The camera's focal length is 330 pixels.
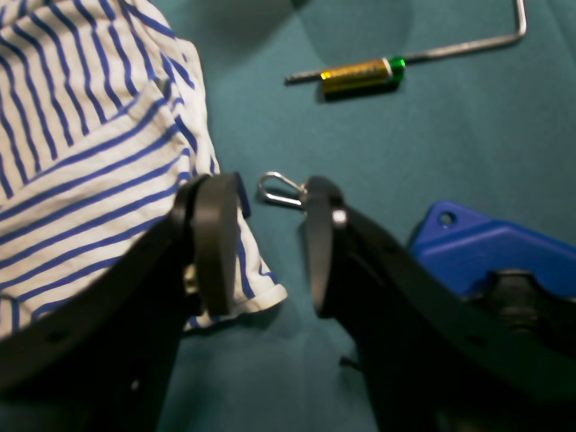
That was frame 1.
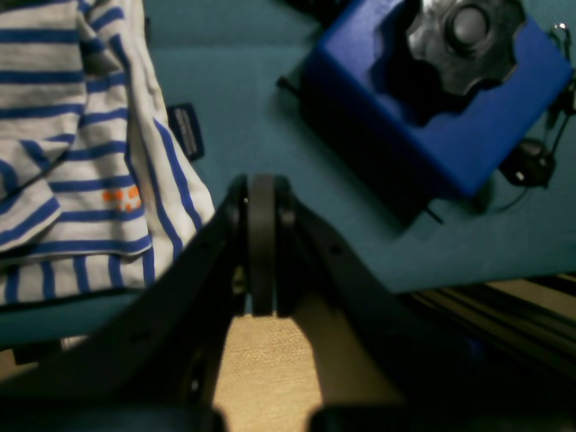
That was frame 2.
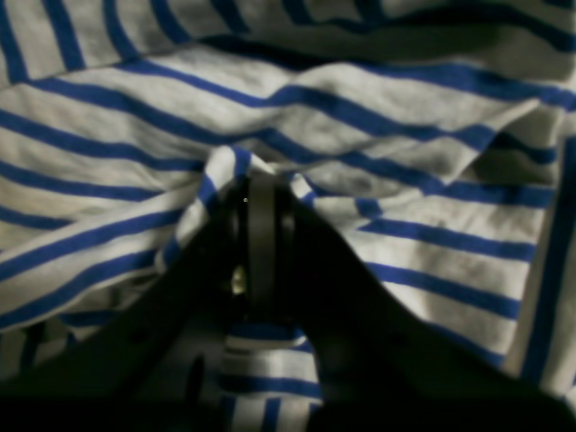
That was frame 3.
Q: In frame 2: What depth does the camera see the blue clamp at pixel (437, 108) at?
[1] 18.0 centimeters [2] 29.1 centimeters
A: 1
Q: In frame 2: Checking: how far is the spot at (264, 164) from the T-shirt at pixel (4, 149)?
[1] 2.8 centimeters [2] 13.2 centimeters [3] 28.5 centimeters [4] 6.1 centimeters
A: 2
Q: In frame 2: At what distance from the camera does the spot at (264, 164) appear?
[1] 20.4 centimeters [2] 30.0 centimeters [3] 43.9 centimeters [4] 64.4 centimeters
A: 1
